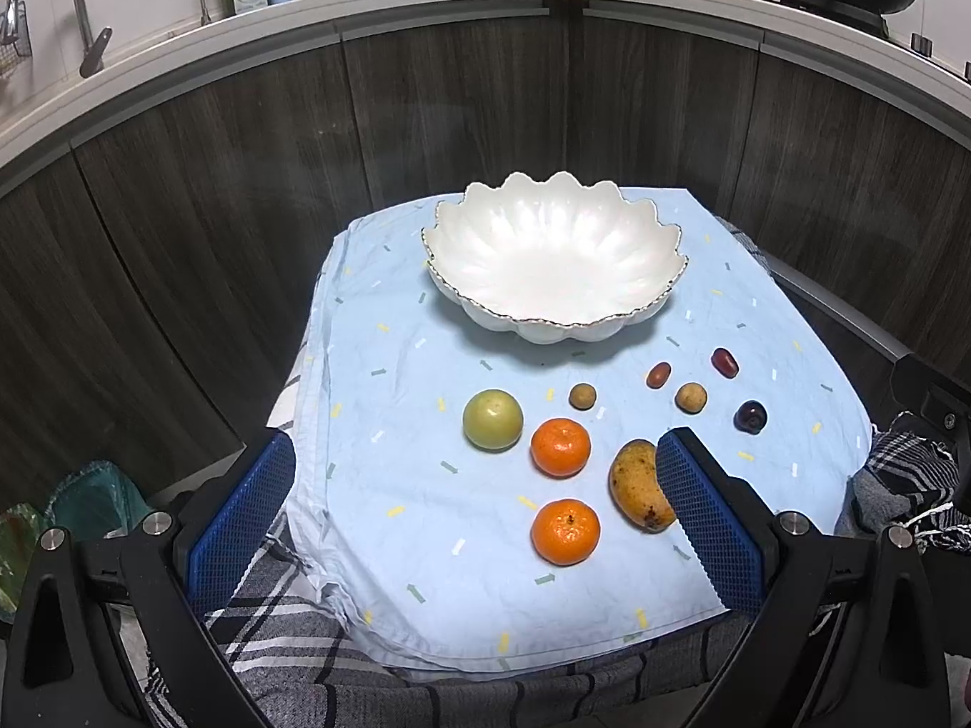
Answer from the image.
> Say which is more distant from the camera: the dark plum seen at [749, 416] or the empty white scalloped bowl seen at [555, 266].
In terms of distance to the camera, between the dark plum seen at [749, 416] and the empty white scalloped bowl seen at [555, 266] the larger belongs to the empty white scalloped bowl.
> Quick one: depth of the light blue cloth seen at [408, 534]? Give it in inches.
Measured from the camera, the light blue cloth seen at [408, 534] is 11.4 inches away.
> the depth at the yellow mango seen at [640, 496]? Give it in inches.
Relative to the camera, the yellow mango seen at [640, 496] sits at a depth of 10.6 inches.
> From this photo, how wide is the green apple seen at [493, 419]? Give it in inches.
The green apple seen at [493, 419] is roughly 1.8 inches across.
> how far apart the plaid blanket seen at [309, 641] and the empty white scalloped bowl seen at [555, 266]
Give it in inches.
In the real scene, the plaid blanket seen at [309, 641] and the empty white scalloped bowl seen at [555, 266] are separated by 17.8 inches, point to point.
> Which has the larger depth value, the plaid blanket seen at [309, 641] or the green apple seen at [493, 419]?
In this photo, of the plaid blanket seen at [309, 641] and the green apple seen at [493, 419], the more distant one is the green apple.
